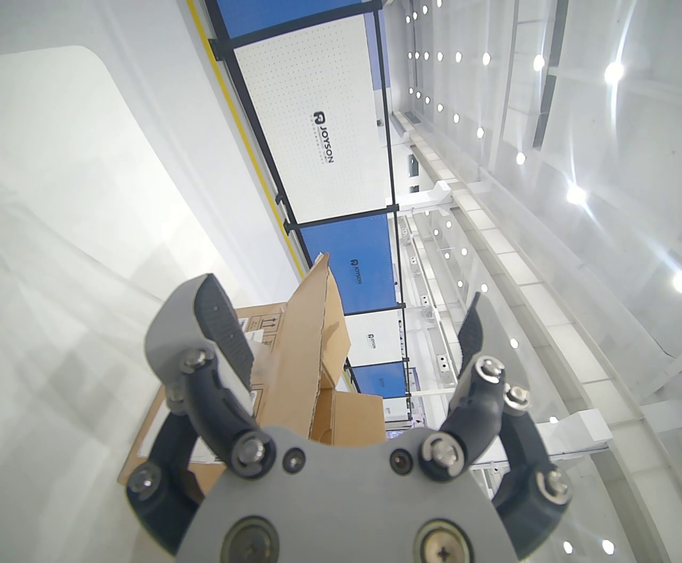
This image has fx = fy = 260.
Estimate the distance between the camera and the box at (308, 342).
Roughly 0.8 ft from the viewpoint.
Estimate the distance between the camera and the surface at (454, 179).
Roughly 23.1 ft from the viewpoint.
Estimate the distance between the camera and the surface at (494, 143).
Roughly 18.5 ft from the viewpoint.
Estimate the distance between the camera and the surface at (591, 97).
Roughly 11.1 ft from the viewpoint.
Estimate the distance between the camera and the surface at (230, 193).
Roughly 5.7 ft from the viewpoint.
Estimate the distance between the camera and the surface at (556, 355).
Roughly 16.3 ft from the viewpoint.
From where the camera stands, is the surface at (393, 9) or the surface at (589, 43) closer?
The surface at (589, 43), by the look of it.
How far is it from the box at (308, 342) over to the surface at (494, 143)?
My estimate is 23.4 ft.
